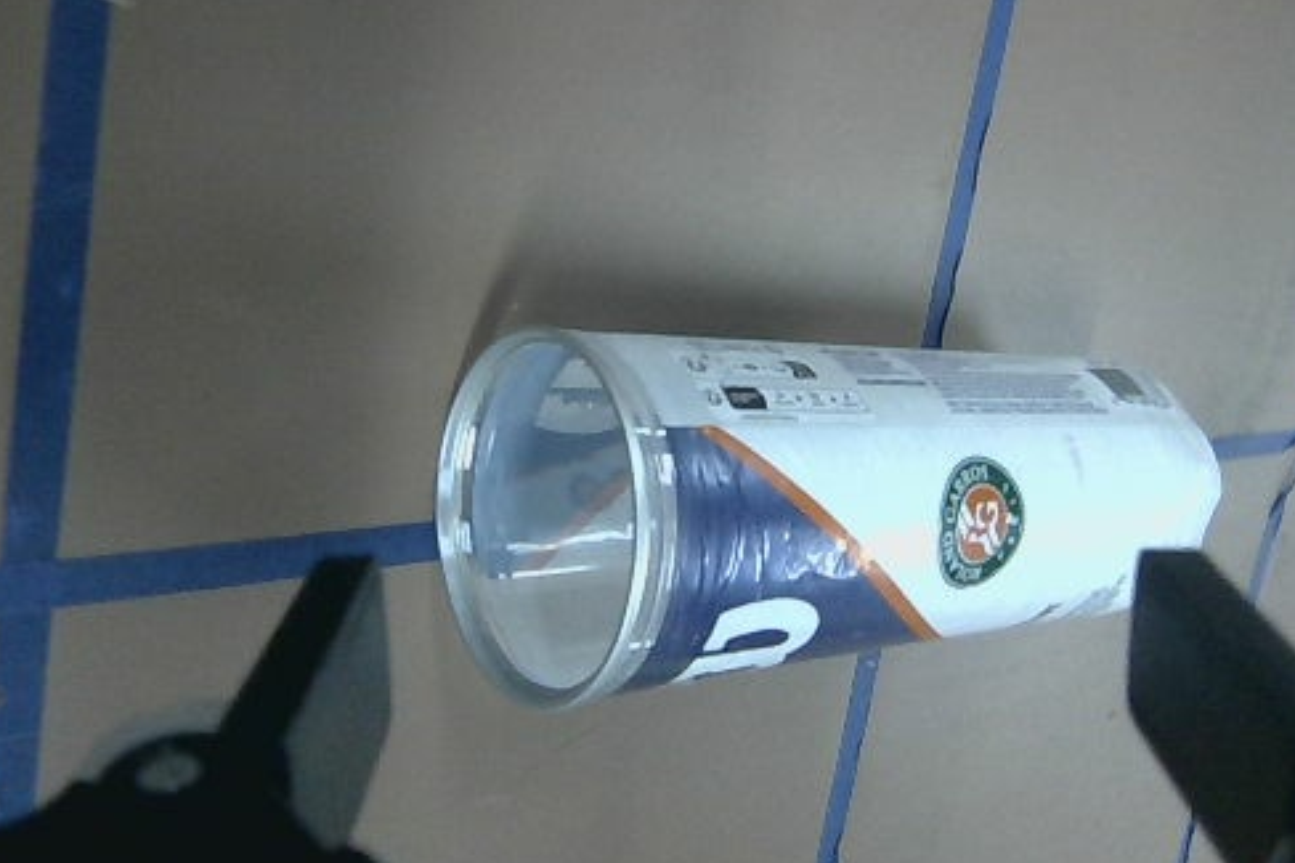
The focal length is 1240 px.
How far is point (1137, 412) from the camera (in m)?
0.330
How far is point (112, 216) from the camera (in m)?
0.227
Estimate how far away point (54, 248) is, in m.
0.222
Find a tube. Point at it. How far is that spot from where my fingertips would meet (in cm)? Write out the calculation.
Where the fingertips would meet: at (755, 578), depth ≈ 15.9 cm
Tube: at (834, 505), depth ≈ 24.9 cm
Ahead = object depth - fingertip depth = 24.9 - 15.9 = 9.0 cm
Right of the fingertips ≈ 2.2 cm
Down from the fingertips ≈ 0.7 cm
Straight-line distance = √(ahead² + right² + down²) = √(9.0² + 2.2² + 0.7²) = 9.3 cm
